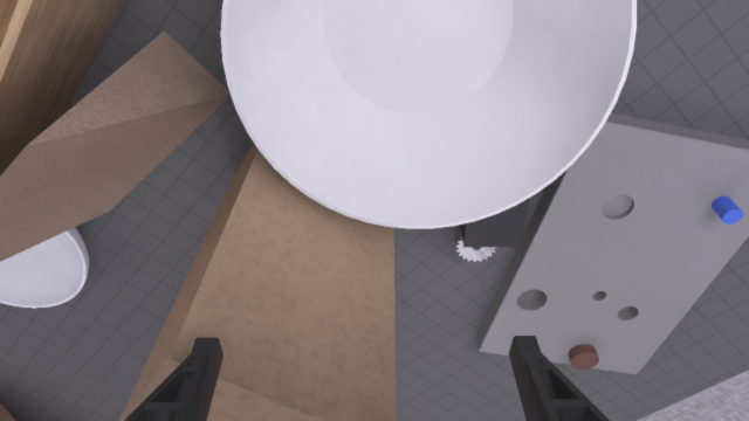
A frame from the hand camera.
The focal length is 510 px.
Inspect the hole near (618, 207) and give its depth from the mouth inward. ~3 mm
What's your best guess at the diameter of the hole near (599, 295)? ~9 mm
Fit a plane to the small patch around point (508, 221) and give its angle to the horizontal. ~0°
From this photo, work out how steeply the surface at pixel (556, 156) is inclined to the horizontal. ~76°
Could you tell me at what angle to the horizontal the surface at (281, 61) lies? ~57°
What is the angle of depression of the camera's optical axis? ~54°
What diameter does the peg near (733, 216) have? ~10 mm
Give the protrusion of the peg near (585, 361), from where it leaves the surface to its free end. ~7 mm
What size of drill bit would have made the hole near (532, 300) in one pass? ~20 mm
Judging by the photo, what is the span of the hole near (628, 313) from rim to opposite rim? ~14 mm
